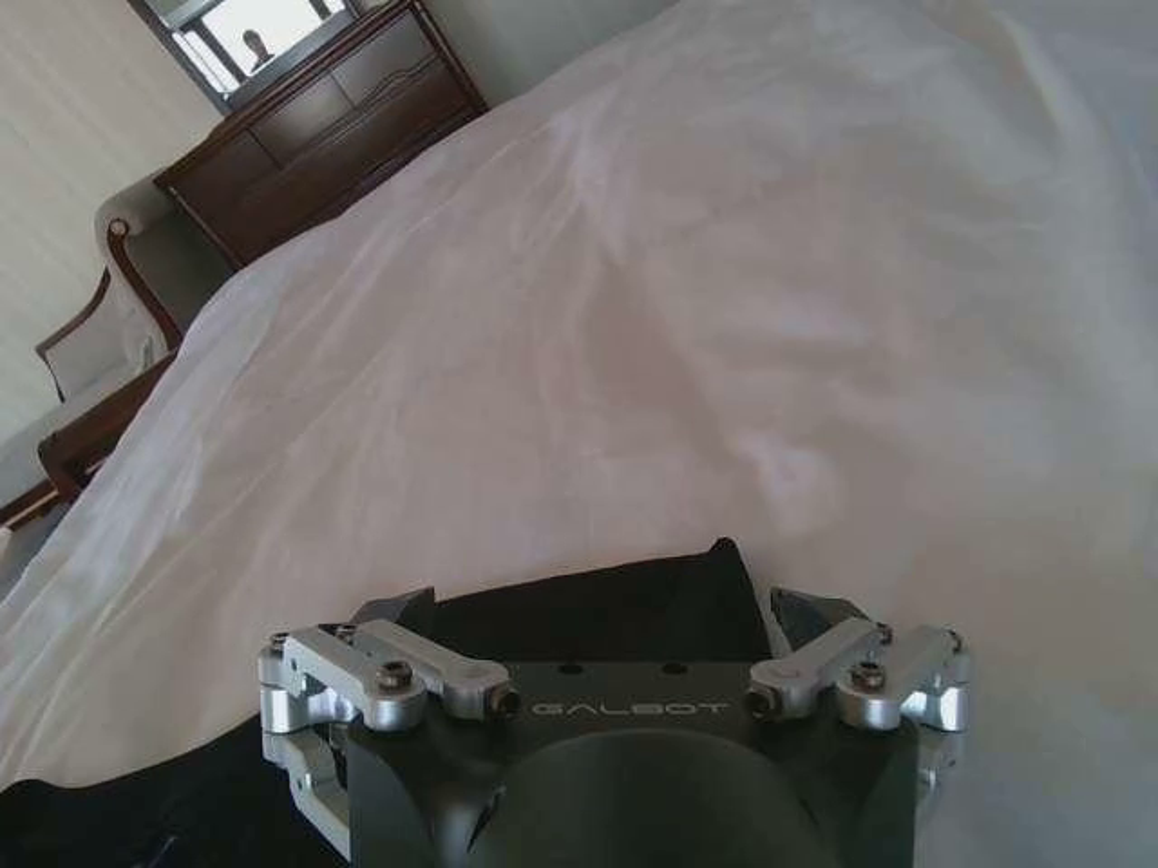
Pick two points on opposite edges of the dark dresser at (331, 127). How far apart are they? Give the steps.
Real span ≈ 112.3 cm
Opposite edges: (197, 221), (448, 46)
Apparent span = sqrt((448 - 197)^2 + (221 - 46)^2) = 306 px
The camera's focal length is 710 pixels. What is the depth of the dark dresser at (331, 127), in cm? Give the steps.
Distance from the camera = focal length * real span / apparent span = 710 * 112.3 / 306 = 260.6 cm
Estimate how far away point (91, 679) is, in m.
0.392
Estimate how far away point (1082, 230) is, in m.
0.258
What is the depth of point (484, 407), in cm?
40.1
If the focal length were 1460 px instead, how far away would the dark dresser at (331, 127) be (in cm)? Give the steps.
Distance from the camera = focal length * real span / apparent span = 1460 * 112.3 / 306 = 535.8 cm
